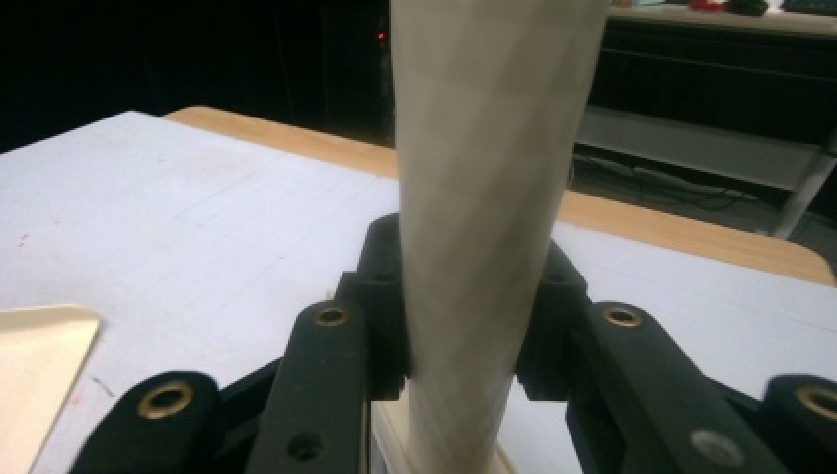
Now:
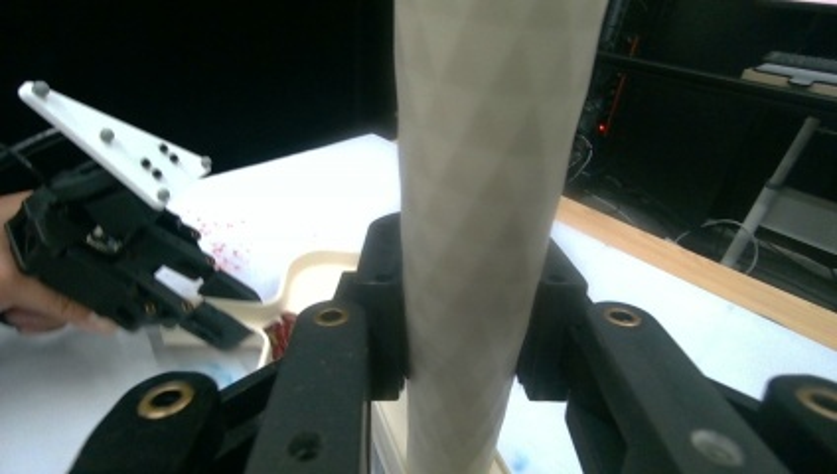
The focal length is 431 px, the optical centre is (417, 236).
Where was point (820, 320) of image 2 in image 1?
[569, 203]
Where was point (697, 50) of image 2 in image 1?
out of view
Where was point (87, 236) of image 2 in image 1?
out of view
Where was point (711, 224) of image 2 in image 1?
hidden
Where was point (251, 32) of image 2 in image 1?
out of view
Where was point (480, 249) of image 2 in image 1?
moved
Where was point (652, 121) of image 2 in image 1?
hidden
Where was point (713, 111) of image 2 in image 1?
hidden
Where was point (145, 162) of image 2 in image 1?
out of view
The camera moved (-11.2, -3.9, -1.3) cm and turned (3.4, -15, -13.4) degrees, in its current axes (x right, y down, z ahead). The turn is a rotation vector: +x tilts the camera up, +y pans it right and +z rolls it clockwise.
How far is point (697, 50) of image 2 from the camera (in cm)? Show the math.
Match in image 1: out of view, so can't triangulate
Depth by eye: about 156.5 cm
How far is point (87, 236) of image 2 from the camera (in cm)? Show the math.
Match in image 1: out of view, so can't triangulate
Depth by eye: about 22.6 cm
